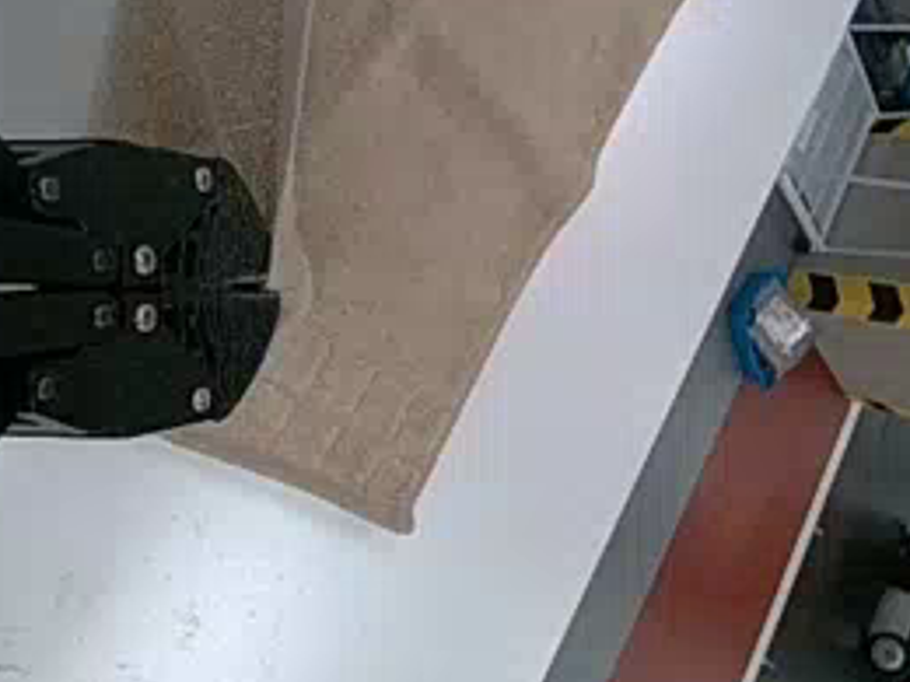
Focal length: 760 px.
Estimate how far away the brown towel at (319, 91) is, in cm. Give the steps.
Physical size ≈ 24.3 cm
Endpoints: (123, 5), (575, 204)
Apparent size = √((575 − 123)² + (204 − 5)²) = 494 px
Depth = focal length × physical size ÷ apparent size = 760 × 24.3 ÷ 494 = 37.4 cm
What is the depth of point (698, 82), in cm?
51.6
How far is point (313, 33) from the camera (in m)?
0.318
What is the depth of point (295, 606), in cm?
35.1
